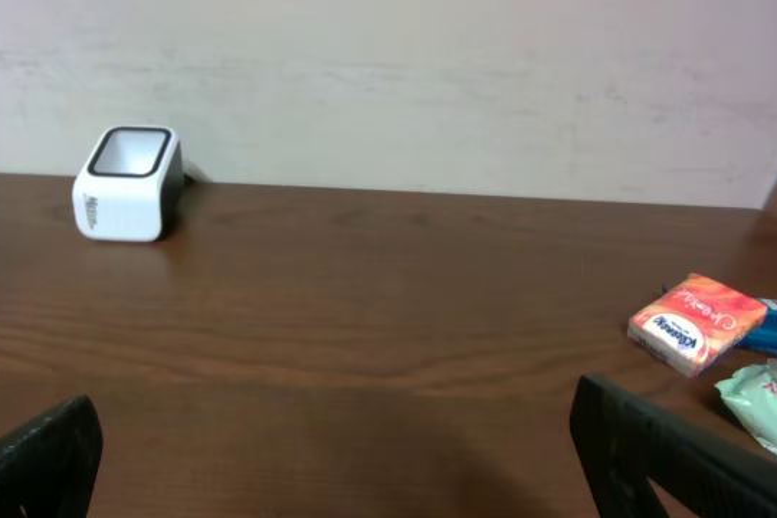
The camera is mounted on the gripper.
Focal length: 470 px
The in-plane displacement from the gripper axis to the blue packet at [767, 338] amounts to 34.4 cm right and 13.6 cm down.
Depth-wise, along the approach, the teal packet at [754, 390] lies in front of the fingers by 15.6 cm.
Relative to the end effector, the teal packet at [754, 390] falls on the right.
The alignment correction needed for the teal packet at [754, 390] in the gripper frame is 26.5 cm right and 12.3 cm down.
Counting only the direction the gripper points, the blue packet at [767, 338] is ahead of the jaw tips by 23.2 cm.
